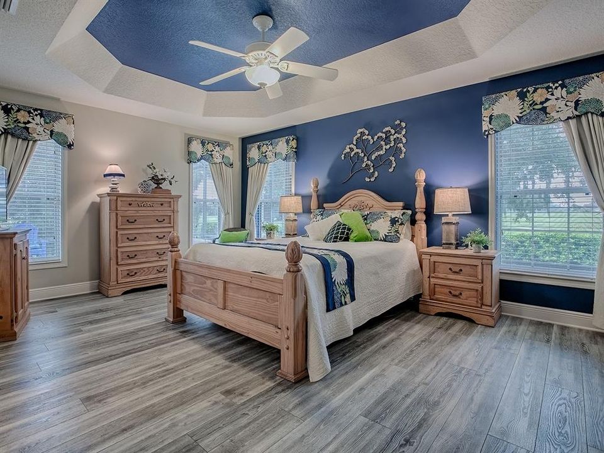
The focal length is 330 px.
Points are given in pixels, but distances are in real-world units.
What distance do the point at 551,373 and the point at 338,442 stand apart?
1.68m

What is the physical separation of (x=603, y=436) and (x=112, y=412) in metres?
2.55

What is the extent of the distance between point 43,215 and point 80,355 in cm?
259

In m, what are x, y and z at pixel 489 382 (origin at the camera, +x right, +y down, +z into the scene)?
(1.22, 1.02, 2.14)

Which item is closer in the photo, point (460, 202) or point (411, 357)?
point (411, 357)

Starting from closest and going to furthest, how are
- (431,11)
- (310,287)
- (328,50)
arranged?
1. (310,287)
2. (431,11)
3. (328,50)

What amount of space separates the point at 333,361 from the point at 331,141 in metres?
3.49

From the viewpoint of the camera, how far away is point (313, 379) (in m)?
2.15

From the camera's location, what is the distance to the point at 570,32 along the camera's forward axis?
8.79 ft

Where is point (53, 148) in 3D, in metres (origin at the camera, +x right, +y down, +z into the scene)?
(-3.21, -1.01, 4.25)

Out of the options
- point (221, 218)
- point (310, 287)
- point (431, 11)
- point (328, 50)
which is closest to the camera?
point (310, 287)

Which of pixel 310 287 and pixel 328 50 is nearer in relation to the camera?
pixel 310 287

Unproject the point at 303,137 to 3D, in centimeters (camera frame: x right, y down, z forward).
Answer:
(3, -147, 542)

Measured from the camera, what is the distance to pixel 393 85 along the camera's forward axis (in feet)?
12.6

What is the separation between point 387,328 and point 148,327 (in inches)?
90.4

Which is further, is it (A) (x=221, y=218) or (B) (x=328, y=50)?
(A) (x=221, y=218)

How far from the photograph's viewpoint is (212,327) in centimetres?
316

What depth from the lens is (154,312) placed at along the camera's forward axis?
3625 mm

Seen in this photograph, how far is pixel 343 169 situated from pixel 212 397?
366 centimetres

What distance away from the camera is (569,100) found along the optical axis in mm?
3113

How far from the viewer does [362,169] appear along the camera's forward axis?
4684 millimetres

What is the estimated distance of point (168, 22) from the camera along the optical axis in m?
2.98

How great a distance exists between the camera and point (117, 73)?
3.91 metres
